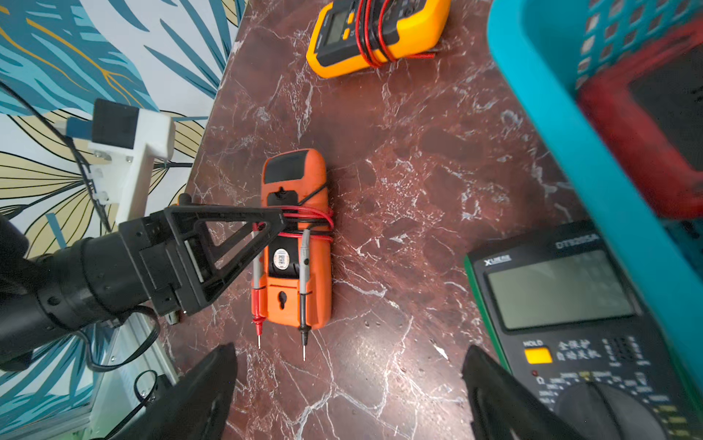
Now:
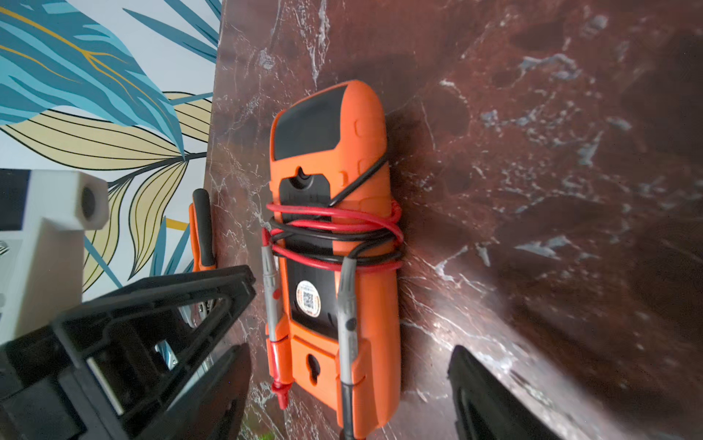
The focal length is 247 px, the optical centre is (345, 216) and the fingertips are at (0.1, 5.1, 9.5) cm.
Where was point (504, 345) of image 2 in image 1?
[382, 284]
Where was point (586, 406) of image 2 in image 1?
[409, 304]
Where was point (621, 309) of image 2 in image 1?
[420, 262]
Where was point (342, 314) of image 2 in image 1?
[302, 256]
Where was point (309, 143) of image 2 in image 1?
[288, 175]
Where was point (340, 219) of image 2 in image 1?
[302, 211]
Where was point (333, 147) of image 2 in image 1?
[300, 178]
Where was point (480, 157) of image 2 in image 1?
[379, 197]
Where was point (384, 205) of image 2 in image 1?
[324, 207]
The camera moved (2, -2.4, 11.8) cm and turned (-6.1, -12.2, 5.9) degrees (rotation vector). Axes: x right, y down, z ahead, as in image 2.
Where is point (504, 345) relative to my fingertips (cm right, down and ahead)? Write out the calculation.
In image 1: (382, 284)
Lens distortion: small
Corrected for the turn = (382, 284) rotated by (6.1, 12.2, -5.9) degrees = (443, 252)
Parallax in y = 252 - 345 = -93 px
Pixels from centre = 252 - 216 = 36 px
Depth = (focal length * move down - pixels from centre * move ahead) / parallax = (247 * (-2.4) - 36 * 11.8) / (-93) = (-592.8 - 424.8) / (-93) = -1017.6 / (-93) = 10.9 cm
Right of the camera: about 7.0 cm
Down from the camera: about 5.4 cm
Offset = (right, down, depth) - fingertips = (7.0, 5.4, 10.9) - (0.1, 5.1, 9.5) = (6.9, 0.3, 1.4) cm
Would the fingertips close on that exact spot? no
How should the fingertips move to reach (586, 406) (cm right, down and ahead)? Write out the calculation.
In image 1: (409, 304)
Lens distortion: small
Corrected for the turn = (409, 304) rotated by (6.1, 12.2, -5.9) degrees = (474, 271)
Parallax in y = 271 - 406 = -135 px
Pixels from centre = 271 - 216 = 55 px
Depth = (focal length * move down - pixels from centre * move ahead) / parallax = (247 * (-2.4) - 55 * 11.8) / (-135) = (-592.8 - 649) / (-135) = -1241.8 / (-135) = 9.2 cm
Right of the camera: about 9.0 cm
Down from the camera: about 6.6 cm
Offset = (right, down, depth) - fingertips = (9.0, 6.6, 9.2) - (0.1, 5.1, 9.5) = (8.9, 1.5, -0.3) cm
Would the fingertips close on that exact spot? no
